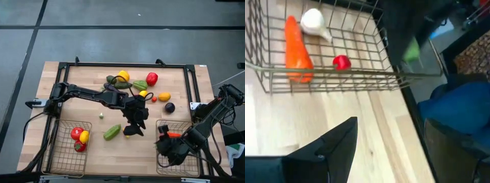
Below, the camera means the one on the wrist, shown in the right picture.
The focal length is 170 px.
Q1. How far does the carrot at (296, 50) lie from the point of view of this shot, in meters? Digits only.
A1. 0.273

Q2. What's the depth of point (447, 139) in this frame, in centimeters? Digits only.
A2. 7.3

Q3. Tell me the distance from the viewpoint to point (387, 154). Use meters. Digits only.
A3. 0.306

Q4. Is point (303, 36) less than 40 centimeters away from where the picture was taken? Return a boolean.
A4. true

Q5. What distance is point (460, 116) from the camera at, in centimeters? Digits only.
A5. 67.8

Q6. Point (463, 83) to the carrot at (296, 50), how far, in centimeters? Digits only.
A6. 80.8

